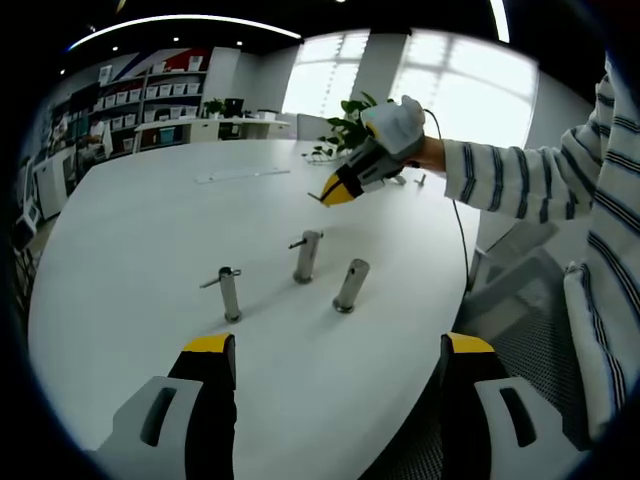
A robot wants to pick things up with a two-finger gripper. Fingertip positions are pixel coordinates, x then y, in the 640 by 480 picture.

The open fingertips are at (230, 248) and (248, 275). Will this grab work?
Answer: No

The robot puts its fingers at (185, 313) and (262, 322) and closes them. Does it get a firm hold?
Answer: No

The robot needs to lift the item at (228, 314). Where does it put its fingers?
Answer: [[188, 298], [261, 301]]

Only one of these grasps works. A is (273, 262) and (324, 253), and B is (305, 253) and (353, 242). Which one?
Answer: A

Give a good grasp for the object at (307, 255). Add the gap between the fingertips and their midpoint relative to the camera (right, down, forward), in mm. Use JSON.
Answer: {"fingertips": [[297, 241], [315, 274]], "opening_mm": 60, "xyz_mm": [-33, 13, 244]}

